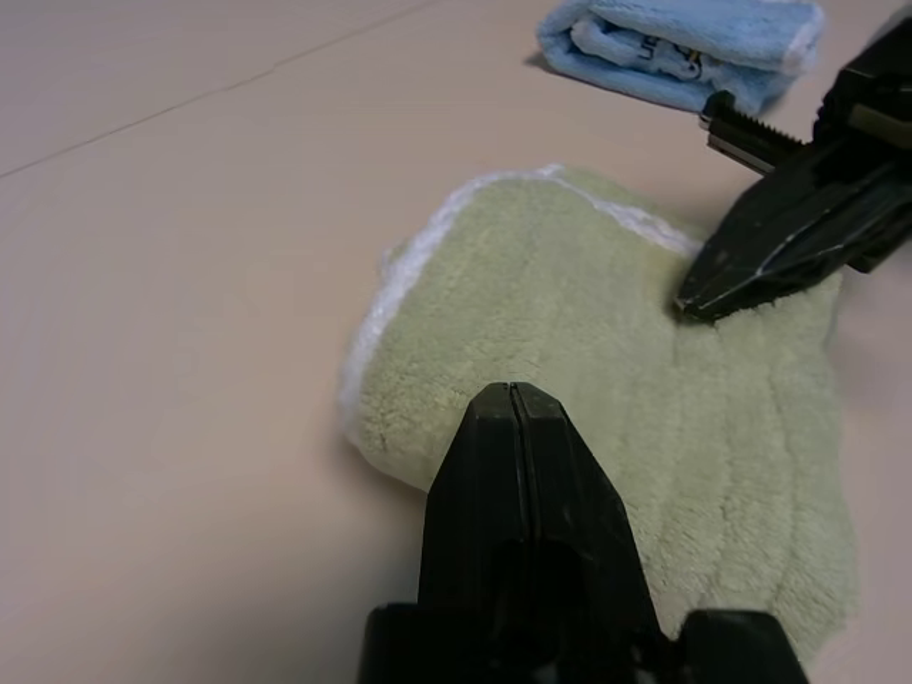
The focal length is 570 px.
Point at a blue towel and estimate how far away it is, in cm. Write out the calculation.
Pixel: (673, 53)
Edges: (546, 57), (812, 57)
Apparent span = 812 - 546 = 266 px
Actual span ≈ 15.9 cm
Depth = focal length × actual span / apparent span = 570 × 15.9 / 266 = 34.1 cm
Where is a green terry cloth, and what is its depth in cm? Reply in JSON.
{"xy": [738, 412], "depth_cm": 14.9}
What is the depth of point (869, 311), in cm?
22.4
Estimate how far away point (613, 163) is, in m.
0.304
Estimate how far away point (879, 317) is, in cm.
22.2
